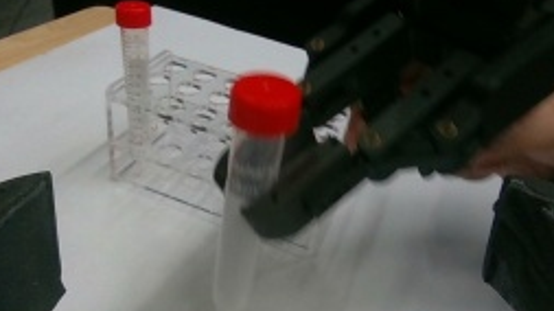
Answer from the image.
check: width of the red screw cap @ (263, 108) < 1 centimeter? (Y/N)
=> N
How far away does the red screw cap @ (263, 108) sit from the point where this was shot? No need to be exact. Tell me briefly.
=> The red screw cap @ (263, 108) sits 13 centimeters from the camera.
